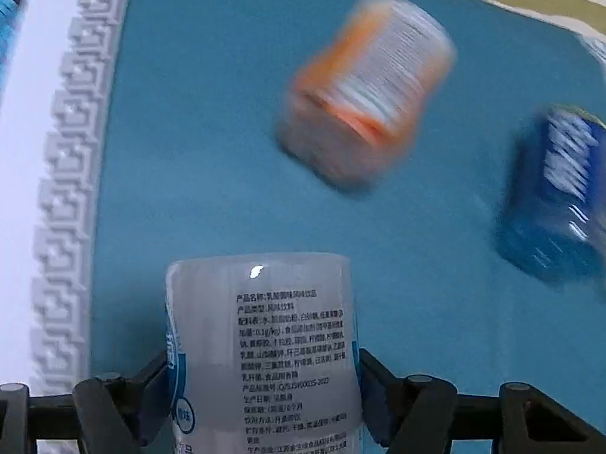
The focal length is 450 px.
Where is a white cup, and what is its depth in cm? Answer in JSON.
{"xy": [263, 370], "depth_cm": 10.6}
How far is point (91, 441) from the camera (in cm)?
7.3
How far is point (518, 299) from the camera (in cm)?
24.4
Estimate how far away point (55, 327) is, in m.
0.198
